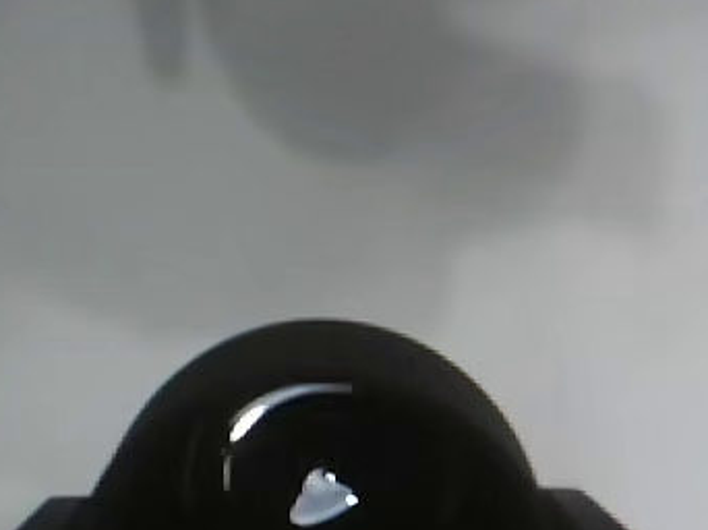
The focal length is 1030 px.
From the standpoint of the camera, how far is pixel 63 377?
0.20 metres

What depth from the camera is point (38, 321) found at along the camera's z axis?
199 mm

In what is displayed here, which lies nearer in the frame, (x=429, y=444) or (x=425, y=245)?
(x=429, y=444)

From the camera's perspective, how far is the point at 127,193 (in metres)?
0.19

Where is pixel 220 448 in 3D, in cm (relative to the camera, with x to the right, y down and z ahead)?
(-1.6, 2.2, 12.2)

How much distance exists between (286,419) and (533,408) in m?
0.08

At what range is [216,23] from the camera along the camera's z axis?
184 mm

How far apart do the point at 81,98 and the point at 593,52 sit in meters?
0.09

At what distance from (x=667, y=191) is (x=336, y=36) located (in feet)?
0.21

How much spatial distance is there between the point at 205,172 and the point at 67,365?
48 millimetres

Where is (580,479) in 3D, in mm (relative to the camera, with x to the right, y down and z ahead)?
(41, 39, 193)

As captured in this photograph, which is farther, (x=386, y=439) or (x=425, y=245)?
(x=425, y=245)

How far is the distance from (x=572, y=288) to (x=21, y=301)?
0.10 meters

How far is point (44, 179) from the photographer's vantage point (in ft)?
0.64

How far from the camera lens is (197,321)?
195 mm

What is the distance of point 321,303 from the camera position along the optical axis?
0.19m

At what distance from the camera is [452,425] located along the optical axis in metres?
0.12

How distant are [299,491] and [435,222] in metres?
0.07

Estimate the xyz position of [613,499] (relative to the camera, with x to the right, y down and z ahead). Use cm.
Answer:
(4.7, 4.3, 19.3)

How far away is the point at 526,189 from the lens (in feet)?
0.60

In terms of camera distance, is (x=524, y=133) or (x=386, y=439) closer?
(x=386, y=439)
